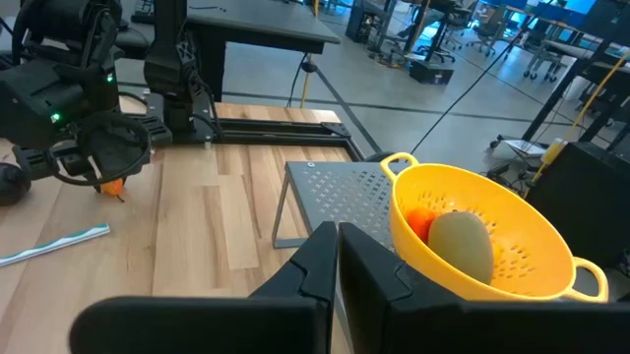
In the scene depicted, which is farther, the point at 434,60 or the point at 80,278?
the point at 434,60

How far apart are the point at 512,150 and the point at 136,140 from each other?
3.329 meters

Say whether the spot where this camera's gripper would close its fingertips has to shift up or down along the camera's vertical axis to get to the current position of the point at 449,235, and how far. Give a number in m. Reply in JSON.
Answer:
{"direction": "down", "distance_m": 0.029}

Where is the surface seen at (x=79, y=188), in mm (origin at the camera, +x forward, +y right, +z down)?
(485, -357, 15)

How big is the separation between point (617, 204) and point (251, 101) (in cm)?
257.7

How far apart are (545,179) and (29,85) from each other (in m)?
2.569

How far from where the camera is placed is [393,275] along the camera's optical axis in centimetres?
6.8

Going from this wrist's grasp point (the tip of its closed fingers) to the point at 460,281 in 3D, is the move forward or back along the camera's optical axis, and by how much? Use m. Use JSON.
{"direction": "forward", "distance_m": 0.109}

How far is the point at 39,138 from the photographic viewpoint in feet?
1.037

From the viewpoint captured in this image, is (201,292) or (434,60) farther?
(434,60)

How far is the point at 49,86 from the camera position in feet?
1.036

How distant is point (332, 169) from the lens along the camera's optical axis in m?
0.403

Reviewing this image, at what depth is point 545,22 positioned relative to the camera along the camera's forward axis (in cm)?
507.6

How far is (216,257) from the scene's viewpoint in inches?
17.51

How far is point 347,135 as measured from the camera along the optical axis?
77.4 cm

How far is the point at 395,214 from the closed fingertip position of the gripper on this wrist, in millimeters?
159

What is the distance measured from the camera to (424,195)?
0.330 metres

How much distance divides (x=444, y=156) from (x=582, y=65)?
44.29 inches

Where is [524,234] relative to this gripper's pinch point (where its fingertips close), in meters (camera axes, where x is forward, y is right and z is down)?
(0.189, 0.189, 0.034)

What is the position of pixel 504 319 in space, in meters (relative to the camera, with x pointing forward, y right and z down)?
(0.036, 0.022, 0.016)

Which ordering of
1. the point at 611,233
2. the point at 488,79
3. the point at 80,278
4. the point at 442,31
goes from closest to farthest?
1. the point at 80,278
2. the point at 611,233
3. the point at 442,31
4. the point at 488,79

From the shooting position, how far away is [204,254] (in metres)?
0.445

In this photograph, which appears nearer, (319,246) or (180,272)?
(319,246)

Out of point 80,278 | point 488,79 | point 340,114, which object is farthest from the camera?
point 488,79

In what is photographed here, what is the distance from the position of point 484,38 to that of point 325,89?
157.90 inches

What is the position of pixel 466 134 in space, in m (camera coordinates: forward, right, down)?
(3.233, 1.568, -0.454)

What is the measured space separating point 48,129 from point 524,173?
300.0 centimetres
